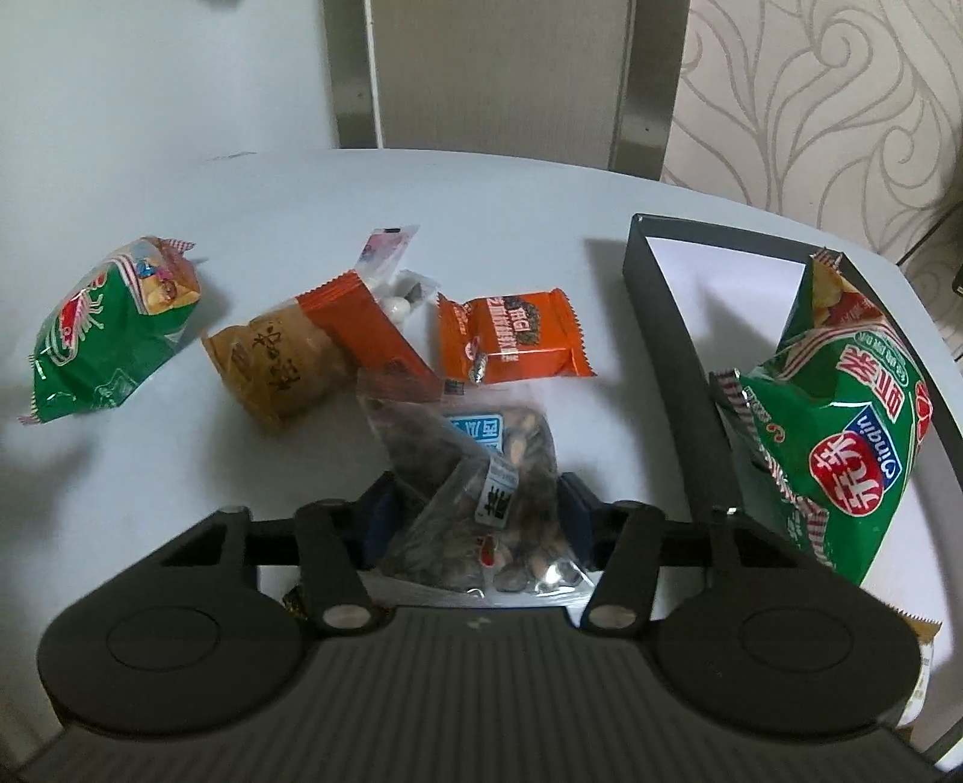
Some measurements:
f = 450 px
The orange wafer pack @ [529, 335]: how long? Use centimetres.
roughly 6.4cm
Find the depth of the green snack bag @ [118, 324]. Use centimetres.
roughly 16.4cm
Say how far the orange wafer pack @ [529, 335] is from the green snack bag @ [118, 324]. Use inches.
roughly 7.8in
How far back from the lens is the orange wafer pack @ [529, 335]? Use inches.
roughly 7.7in
